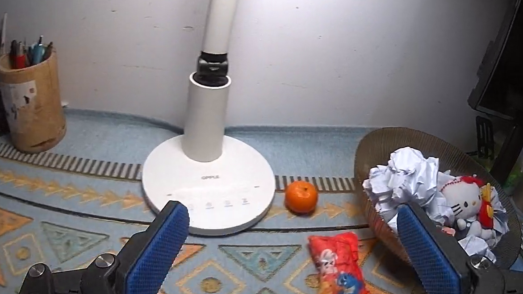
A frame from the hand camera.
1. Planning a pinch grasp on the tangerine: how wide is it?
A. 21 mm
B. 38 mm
B. 38 mm
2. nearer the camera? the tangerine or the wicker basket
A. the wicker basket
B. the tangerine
B. the tangerine
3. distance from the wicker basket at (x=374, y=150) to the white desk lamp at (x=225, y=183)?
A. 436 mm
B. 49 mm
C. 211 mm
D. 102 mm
C. 211 mm
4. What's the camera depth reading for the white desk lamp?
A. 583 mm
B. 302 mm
B. 302 mm
